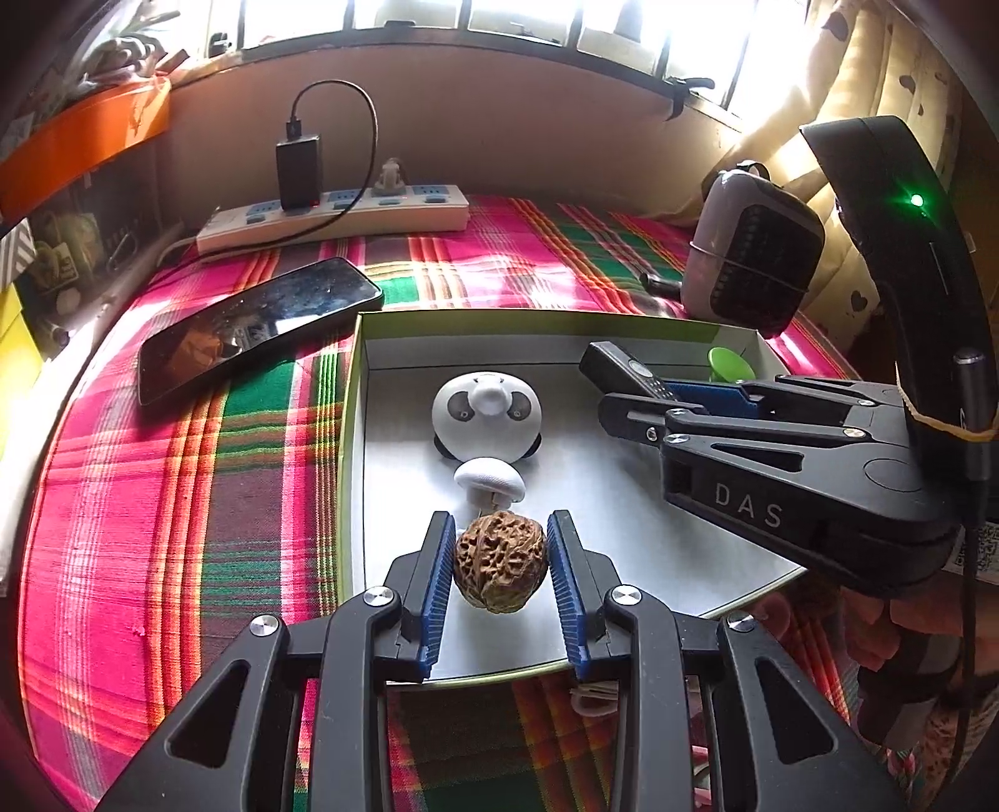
**Question:** Suppose the image were accidentally flipped horizontally. Would the power strip then show up to the left or right of the phone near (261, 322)?
**Answer:** left

**Question:** Rotate this picture by 180°. Which side is the phone on relative to the power strip, right or left?
**Answer:** right

**Question:** Working up from the photo's lower edge, would the phone be met sooner than the wrinkled brown walnut?
**Answer:** no

